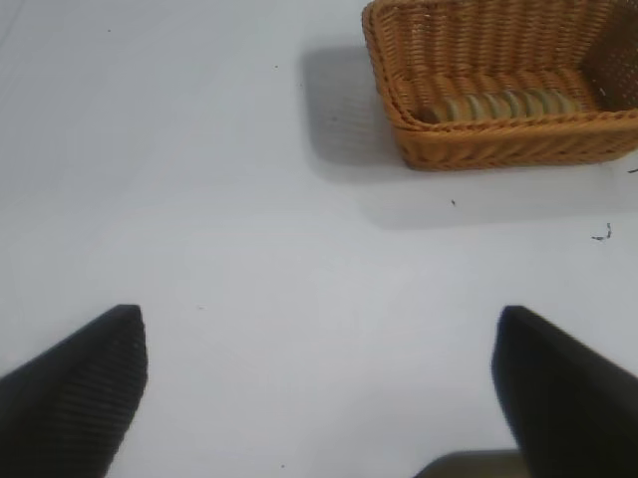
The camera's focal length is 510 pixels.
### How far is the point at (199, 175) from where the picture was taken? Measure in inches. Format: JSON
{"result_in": 17}

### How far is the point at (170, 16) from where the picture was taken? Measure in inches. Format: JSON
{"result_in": 22}

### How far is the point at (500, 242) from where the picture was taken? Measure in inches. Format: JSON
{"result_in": 16}

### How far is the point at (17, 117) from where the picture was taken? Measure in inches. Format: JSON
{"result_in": 18}

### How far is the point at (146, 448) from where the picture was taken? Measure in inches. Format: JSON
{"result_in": 12}

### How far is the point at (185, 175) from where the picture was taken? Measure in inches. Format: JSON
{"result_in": 17}

